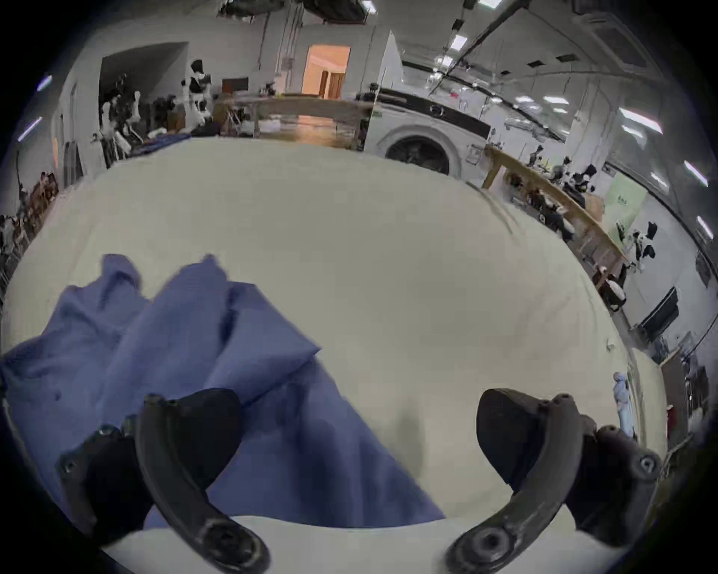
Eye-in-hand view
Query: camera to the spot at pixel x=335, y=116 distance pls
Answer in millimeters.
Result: Around 988 mm
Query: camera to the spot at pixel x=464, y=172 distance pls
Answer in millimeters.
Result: Around 931 mm
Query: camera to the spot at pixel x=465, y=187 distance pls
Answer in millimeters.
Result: Around 572 mm
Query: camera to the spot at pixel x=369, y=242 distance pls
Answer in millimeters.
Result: Around 258 mm
